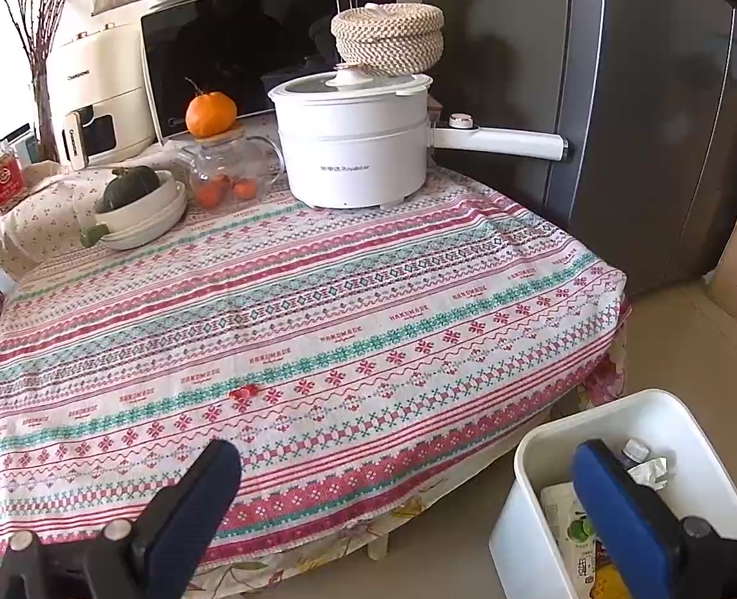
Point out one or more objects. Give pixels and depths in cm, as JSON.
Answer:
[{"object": "small red scrap", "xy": [244, 392], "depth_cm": 32.3}, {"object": "white electric pot", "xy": [352, 140], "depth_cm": 47.2}, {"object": "striped tablecloth", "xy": [307, 327], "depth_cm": 38.5}, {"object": "bin", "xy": [526, 546], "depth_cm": 29.8}]

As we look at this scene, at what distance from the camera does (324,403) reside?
314mm

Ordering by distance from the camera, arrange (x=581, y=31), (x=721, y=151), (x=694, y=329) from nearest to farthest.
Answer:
(x=581, y=31) < (x=721, y=151) < (x=694, y=329)

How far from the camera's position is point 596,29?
379mm

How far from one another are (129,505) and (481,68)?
0.858m

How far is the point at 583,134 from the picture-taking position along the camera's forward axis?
0.479 metres

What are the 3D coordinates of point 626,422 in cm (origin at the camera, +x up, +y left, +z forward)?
(-13.1, -28.3, 35.4)

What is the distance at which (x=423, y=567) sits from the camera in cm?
44.6

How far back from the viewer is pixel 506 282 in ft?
1.351

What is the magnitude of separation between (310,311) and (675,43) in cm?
69.3

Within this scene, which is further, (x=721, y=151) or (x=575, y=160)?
(x=721, y=151)

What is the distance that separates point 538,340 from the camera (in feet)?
1.120

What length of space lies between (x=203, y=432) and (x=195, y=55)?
1.921 ft

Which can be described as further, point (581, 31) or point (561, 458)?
point (581, 31)

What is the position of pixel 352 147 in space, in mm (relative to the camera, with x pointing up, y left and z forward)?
(193, 23, 479)

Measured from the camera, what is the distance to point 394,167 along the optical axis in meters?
0.516

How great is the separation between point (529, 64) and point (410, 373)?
0.553 metres

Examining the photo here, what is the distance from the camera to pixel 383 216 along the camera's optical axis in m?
0.541
